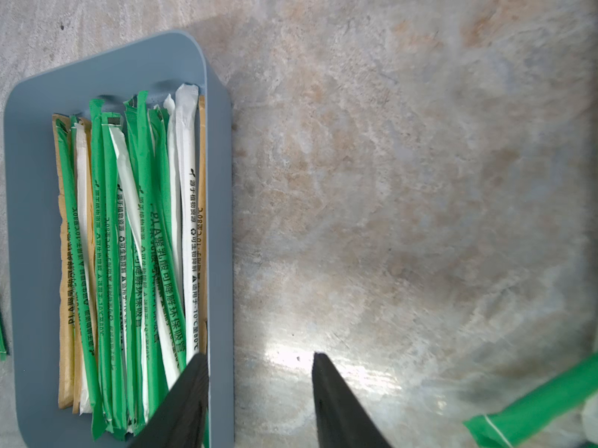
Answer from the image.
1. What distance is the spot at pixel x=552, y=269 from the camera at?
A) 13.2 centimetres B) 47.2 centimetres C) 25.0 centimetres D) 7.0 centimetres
A
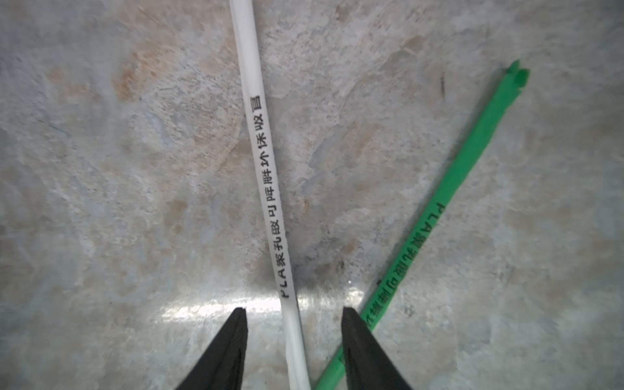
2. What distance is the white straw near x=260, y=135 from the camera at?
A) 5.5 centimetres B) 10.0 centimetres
B
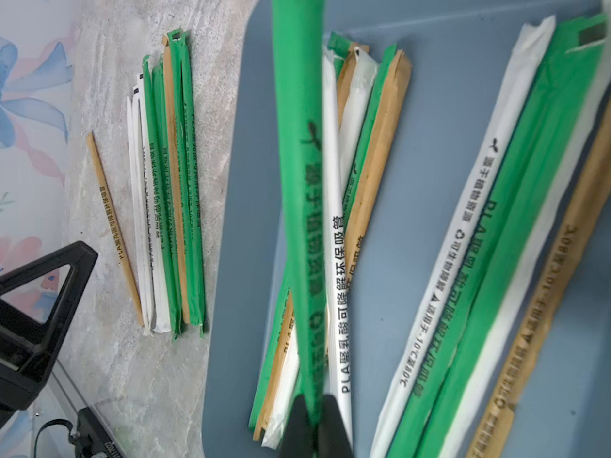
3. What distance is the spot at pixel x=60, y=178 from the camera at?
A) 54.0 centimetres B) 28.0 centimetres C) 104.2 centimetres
A
